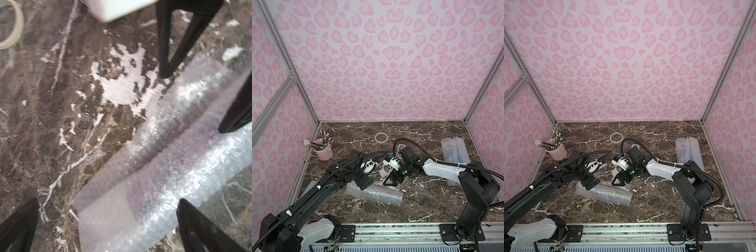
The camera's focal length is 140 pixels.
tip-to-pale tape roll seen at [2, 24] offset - left by 0.21 meters, then up by 0.13 meters, then forward by 0.28 meters
